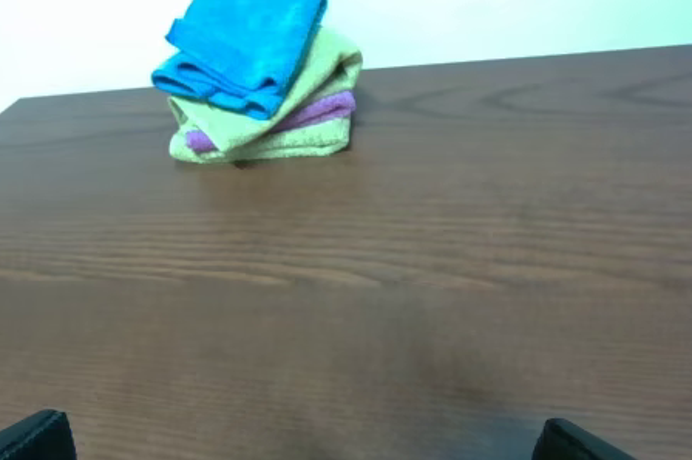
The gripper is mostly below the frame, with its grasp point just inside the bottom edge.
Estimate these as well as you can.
The left-right offset of the bright blue cloth at (241, 36) with respect to the end effector is 50 mm left.
Pointing the TCP at the bright blue cloth at (241, 36) means moving it in the image up.
The axial distance from the jaws to the bright blue cloth at (241, 36) is 401 mm.
